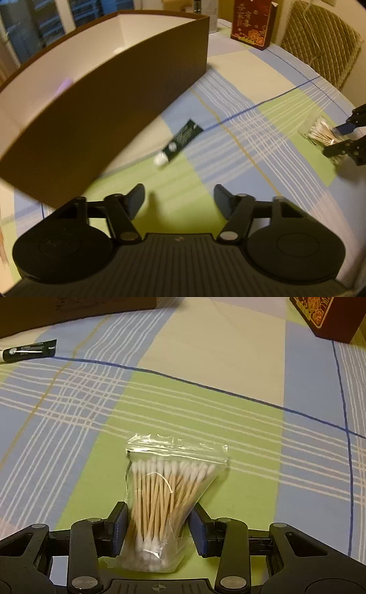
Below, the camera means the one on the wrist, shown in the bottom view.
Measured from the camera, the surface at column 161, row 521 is 12.9 cm away.
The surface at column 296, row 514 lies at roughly 19.1 cm from the camera.
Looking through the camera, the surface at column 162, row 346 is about 26.0 cm away.
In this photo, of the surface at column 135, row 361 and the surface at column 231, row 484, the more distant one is the surface at column 135, row 361.
